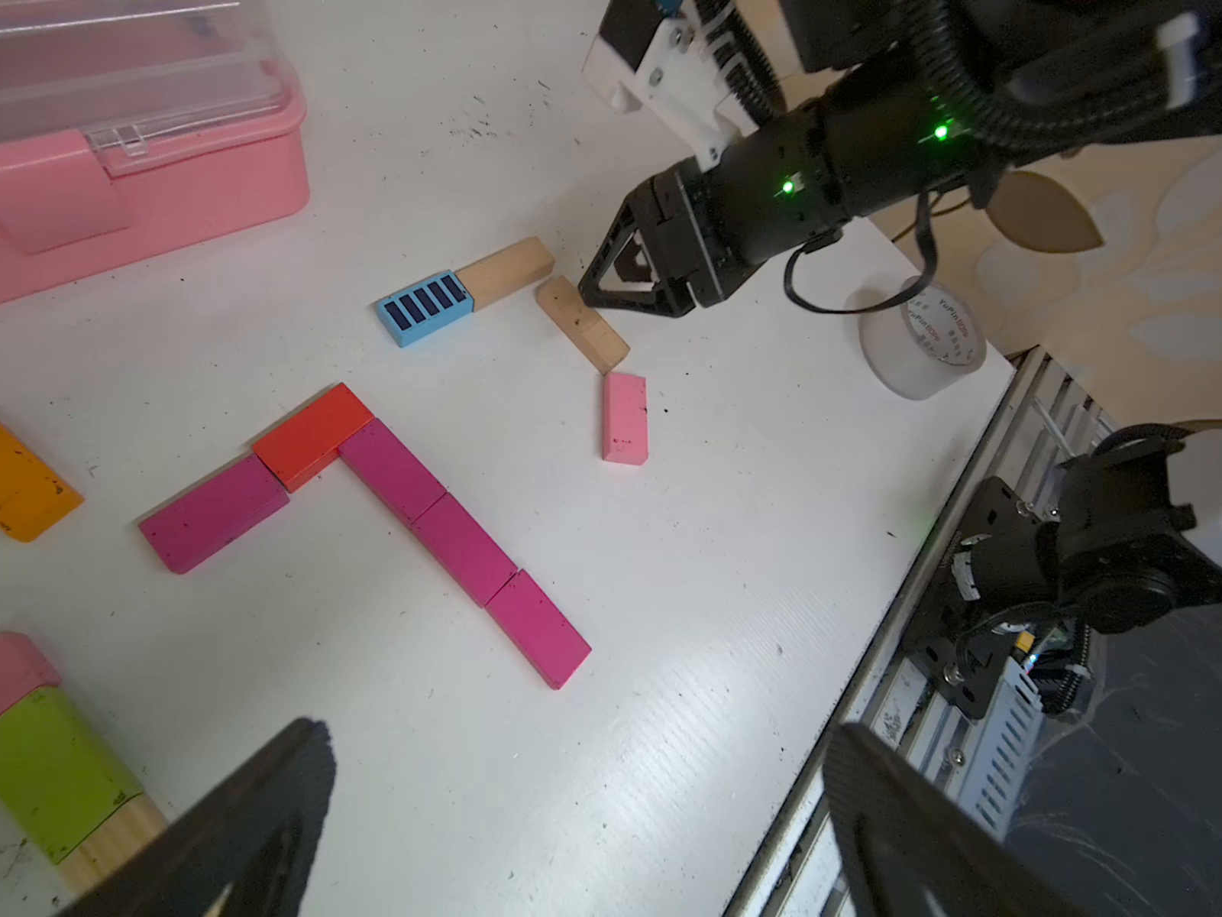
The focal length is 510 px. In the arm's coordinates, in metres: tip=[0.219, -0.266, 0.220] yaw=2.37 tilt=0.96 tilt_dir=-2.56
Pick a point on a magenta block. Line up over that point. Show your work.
Magenta block: pixel (211, 513)
Going straight down, the gripper lands at: (469, 734)
Gap right in the image ≈ -0.140 m
Gap up in the image ≈ 0.095 m
Image right, in the arm's axes = (cos(yaw), sin(yaw)) = (cos(2.37), sin(2.37)) = (-0.717, 0.697)
Image up, in the arm's axes = (-sin(yaw), cos(yaw)) = (-0.697, -0.717)
Move = gap right × image right + gap up × image up = -0.140 × (-0.717, 0.697) + 0.095 × (-0.697, -0.717) = (0.034, -0.166) m
New position = tip + move = (0.219, -0.266) + (0.034, -0.166) = (0.253, -0.432) m
Distance to move = √(0.034² + (-0.166)²) = 0.169 m
Lined up before the move (within 0.02 m)? 0.169 ≥ 0.02, so no
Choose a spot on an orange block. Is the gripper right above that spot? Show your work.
Orange block: pixel (2, 476)
Going straight down, the gripper lands at: (469, 734)
Gap right in the image ≈ -0.227 m
Gap up in the image ≈ 0.103 m
Image right, in the arm's axes = (cos(yaw), sin(yaw)) = (cos(2.37), sin(2.37)) = (-0.717, 0.697)
Image up, in the arm's axes = (-sin(yaw), cos(yaw)) = (-0.697, -0.717)
Move = gap right × image right + gap up × image up = -0.227 × (-0.717, 0.697) + 0.103 × (-0.697, -0.717) = (0.091, -0.232) m
New position = tip + move = (0.219, -0.266) + (0.091, -0.232) = (0.310, -0.498) m
Distance to move = √(0.091² + (-0.232)²) = 0.249 m
Lined up (within 0.02 m)? 0.249 ≥ 0.02, so no
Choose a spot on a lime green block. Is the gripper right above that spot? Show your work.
Lime green block: pixel (49, 771)
Going straight down, the gripper lands at: (469, 734)
Gap right in the image ≈ -0.170 m
Gap up in the image ≈ -0.012 m
Image right, in the arm's axes = (cos(yaw), sin(yaw)) = (cos(2.37), sin(2.37)) = (-0.717, 0.697)
Image up, in the arm's axes = (-sin(yaw), cos(yaw)) = (-0.697, -0.717)
Move = gap right × image right + gap up × image up = -0.170 × (-0.717, 0.697) + (-0.012) × (-0.697, -0.717) = (0.130, -0.110) m
New position = tip + move = (0.219, -0.266) + (0.130, -0.110) = (0.349, -0.376) m
Distance to move = √(0.130² + (-0.110)²) = 0.170 m
Lined up (within 0.02 m)? 0.170 ≥ 0.02, so no
